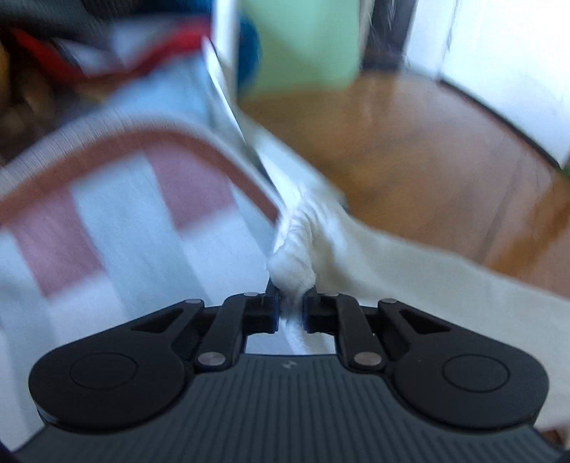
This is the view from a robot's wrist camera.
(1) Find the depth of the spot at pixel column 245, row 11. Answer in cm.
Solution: It's roughly 30.4 cm from the lens.
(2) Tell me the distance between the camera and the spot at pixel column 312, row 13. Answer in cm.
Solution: Close to 35.2 cm.
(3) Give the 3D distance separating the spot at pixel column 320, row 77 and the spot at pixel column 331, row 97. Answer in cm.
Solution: About 9.4 cm apart.
